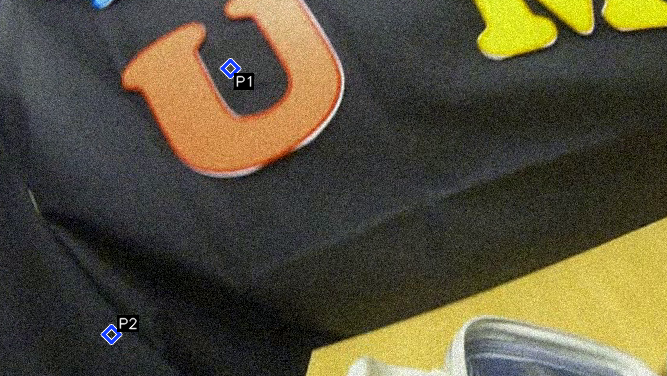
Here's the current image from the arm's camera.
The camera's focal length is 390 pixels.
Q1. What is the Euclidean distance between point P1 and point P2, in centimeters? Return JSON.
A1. {"answer_cm": 44.0}

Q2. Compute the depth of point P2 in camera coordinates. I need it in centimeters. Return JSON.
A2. {"answer_cm": 44.4}

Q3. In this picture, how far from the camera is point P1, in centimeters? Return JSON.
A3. {"answer_cm": 46.7}

